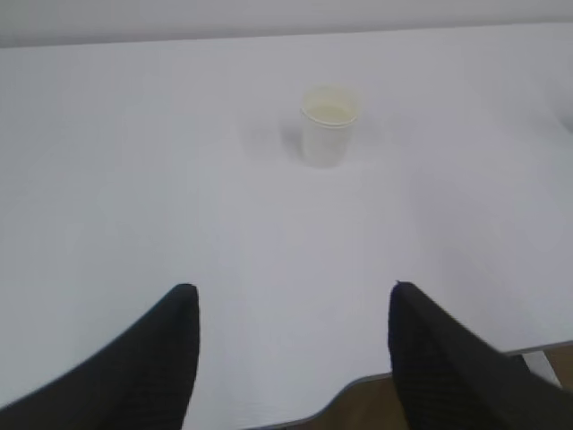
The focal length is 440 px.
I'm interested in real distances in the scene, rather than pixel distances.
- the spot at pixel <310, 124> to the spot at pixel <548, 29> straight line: 55cm.
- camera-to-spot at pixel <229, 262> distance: 45cm.
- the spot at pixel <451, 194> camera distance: 53cm.
